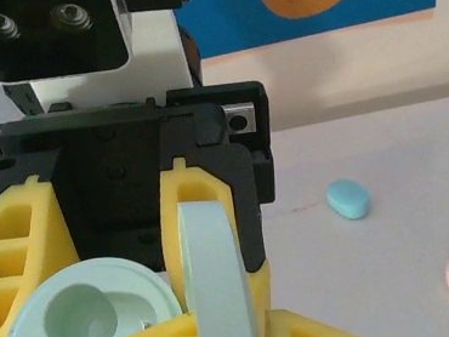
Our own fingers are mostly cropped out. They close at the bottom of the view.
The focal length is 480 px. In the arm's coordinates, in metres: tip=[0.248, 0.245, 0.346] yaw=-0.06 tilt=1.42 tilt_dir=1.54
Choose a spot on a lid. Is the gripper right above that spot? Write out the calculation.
Lid: pixel (221, 320)
Where the gripper would land: (248, 332)
Offset right in the picture ≈ 0.001 m
Offset up in the picture ≈ -0.015 m, ignoring height (the point only appears above the landing spot because of the viewpoint)
Picture right, in the arm's axes = (cos(yaw), sin(yaw)) = (cos(-0.06), sin(-0.06)) = (0.998, -0.060)
Picture up, in the arm's axes = (-sin(yaw), cos(yaw)) = (0.060, 0.998)
Move = offset right × picture right + offset up × picture up = 0.001 × (0.998, -0.060) + (-0.015) × (0.060, 0.998) = (0.000, -0.015) m
Target = tip + move = (0.248, 0.245) + (0.000, -0.015) = (0.248, 0.230) m
Distance to move = √(0.000² + (-0.015)²) = 0.015 m
Lined up (within 0.02 m)? 0.015 < 0.02, so yes
